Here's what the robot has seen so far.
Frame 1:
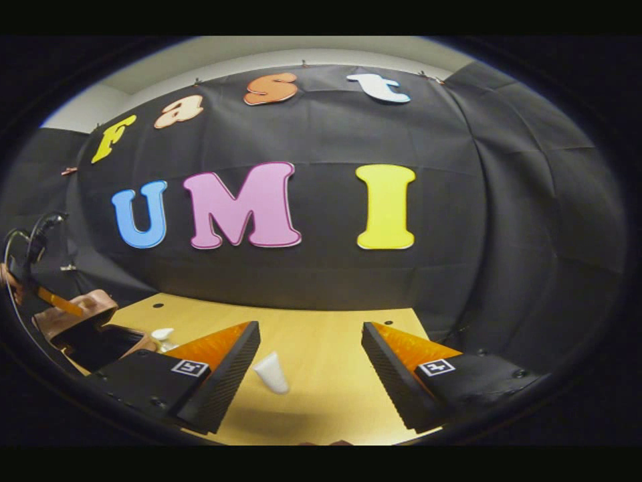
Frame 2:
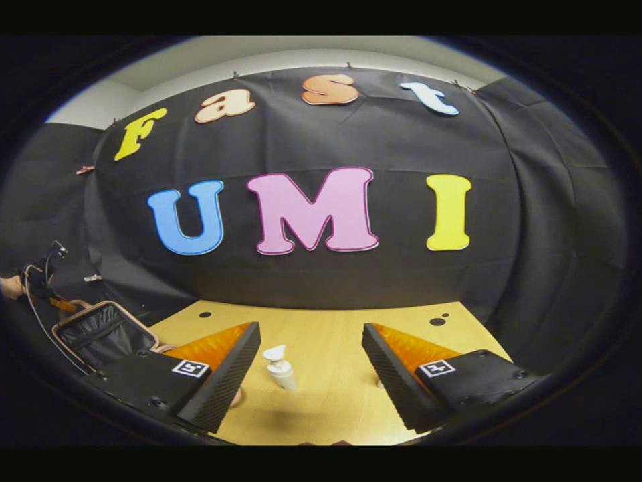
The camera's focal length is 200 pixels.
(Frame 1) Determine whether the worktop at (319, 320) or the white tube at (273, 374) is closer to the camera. the white tube
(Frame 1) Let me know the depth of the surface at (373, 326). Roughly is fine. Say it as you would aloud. one hundred thirty-four millimetres
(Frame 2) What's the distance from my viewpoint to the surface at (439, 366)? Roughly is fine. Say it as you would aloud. sixty-three millimetres
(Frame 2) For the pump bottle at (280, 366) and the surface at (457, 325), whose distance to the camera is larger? the surface at (457, 325)
